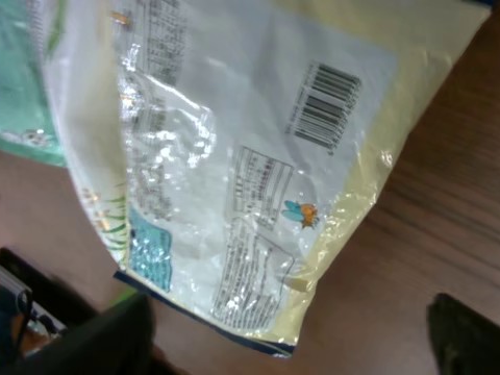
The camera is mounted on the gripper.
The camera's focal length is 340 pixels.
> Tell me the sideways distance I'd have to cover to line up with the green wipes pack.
Left: 17.7 cm.
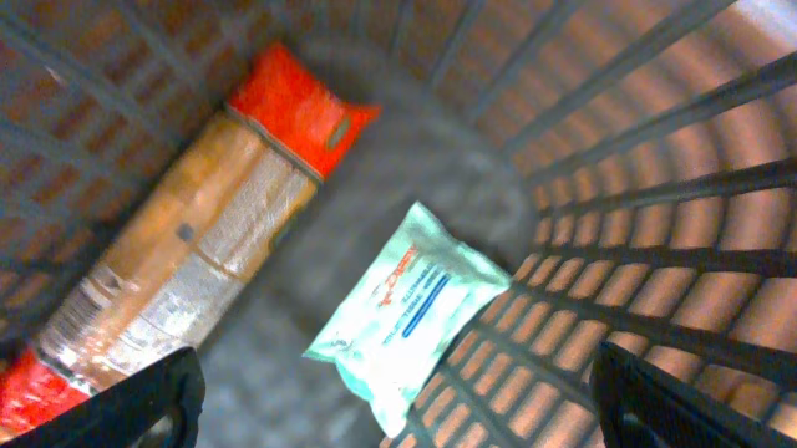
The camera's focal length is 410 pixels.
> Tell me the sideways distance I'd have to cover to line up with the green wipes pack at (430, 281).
Right: 2.1 cm.
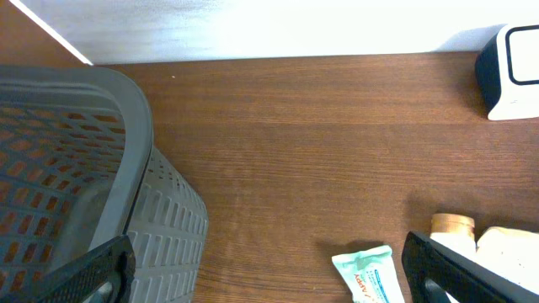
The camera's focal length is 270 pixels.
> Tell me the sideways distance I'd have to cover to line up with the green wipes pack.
Right: 12.6 cm.
